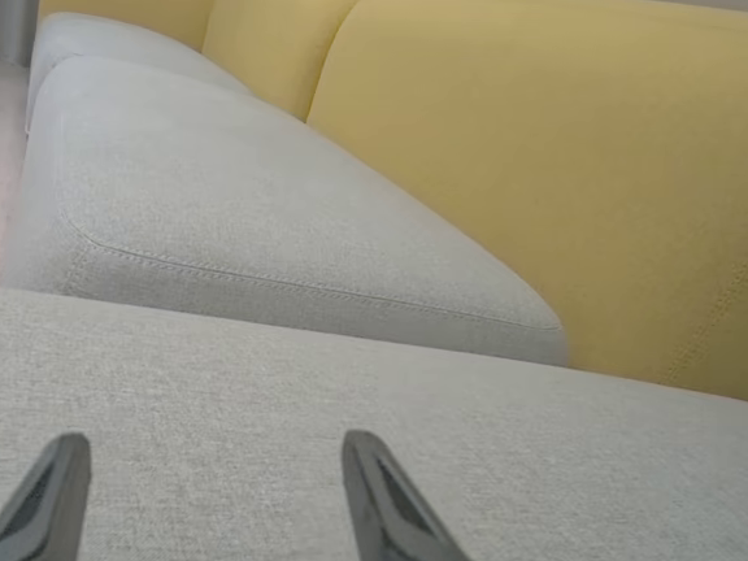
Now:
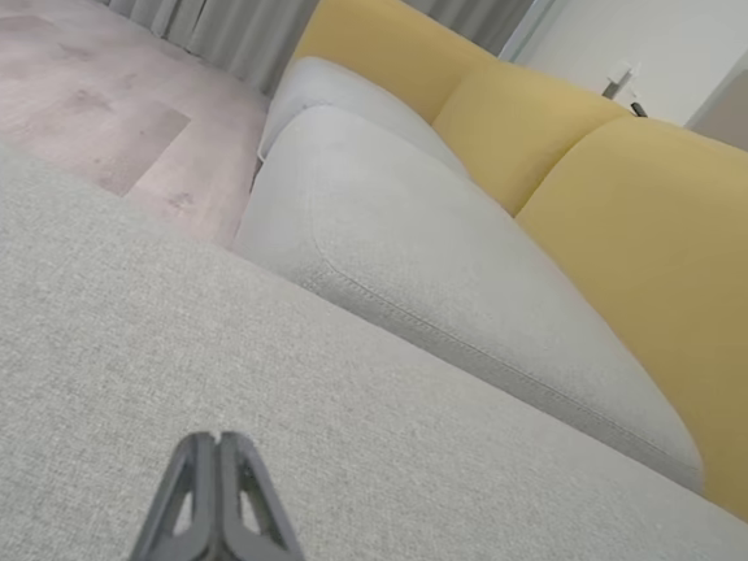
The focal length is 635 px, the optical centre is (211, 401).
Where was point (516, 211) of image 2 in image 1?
[304, 113]
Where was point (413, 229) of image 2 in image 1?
[185, 166]
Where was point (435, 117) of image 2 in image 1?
[201, 40]
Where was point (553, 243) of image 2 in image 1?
[350, 135]
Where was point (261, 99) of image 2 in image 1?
[22, 72]
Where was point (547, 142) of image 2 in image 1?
[312, 34]
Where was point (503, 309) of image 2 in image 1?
[308, 227]
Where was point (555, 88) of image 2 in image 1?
out of view
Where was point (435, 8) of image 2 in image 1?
out of view
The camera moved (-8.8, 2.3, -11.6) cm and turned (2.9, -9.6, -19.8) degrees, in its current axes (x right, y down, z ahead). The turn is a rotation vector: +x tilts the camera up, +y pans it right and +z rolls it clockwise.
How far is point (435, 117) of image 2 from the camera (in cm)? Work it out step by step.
In image 1: (201, 40)
Lens distortion: small
With the camera's turn undone = (201, 40) rotated by (-2.9, 9.6, 19.8) degrees = (423, 108)
Disparity in x = 423 - 435 = -12 px
Pixels from centre = 423 - 211 = 212 px
Depth = (focal length · move right - pixels from centre · move ahead) / disparity = (635 · (-8.8) - 212 · (-11.6)) / (-12) = (-5588 - (-2459.2)) / (-12) = -3128.8 / (-12) = 260.7 cm
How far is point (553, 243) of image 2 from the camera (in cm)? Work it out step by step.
In image 1: (350, 135)
Lens distortion: small
With the camera's turn undone = (350, 135) rotated by (-2.9, 9.6, 19.8) degrees = (544, 240)
Disparity in x = 544 - 553 = -9 px, too small to triangulate
Depth by eye ≈ 134.3 cm
